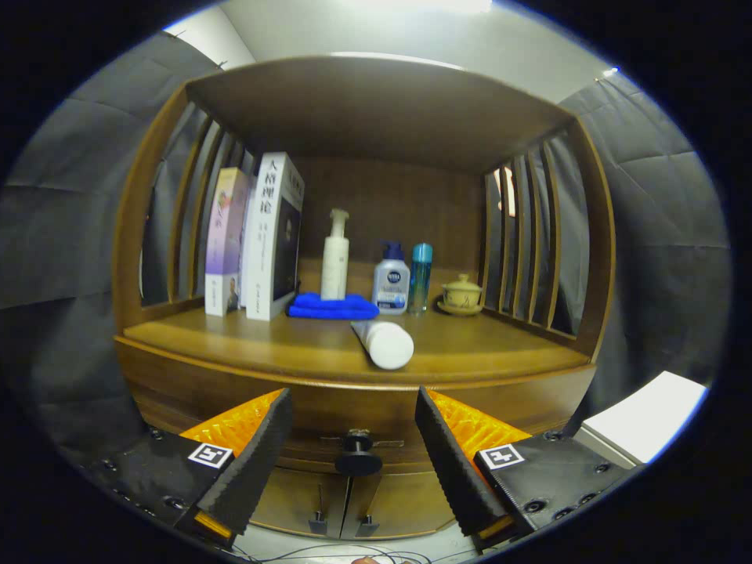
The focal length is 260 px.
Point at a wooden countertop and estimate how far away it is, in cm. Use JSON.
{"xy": [261, 345], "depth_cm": 23.4}
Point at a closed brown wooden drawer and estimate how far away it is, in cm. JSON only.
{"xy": [355, 411], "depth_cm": 18.1}
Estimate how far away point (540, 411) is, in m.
0.191
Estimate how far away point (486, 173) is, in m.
0.482
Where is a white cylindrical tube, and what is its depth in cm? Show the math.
Position in the image: (384, 343)
Endpoints: (366, 350), (402, 329)
Apparent size = √((402 − 366)² + (350 − 329)²) = 42 px
Actual size ≈ 3.5 cm
Depth = focal length × actual size / apparent size = 260 × 3.5 / 42 = 21.7 cm
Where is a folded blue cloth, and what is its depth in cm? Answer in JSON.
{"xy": [332, 307], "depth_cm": 36.9}
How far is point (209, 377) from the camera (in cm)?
17.8
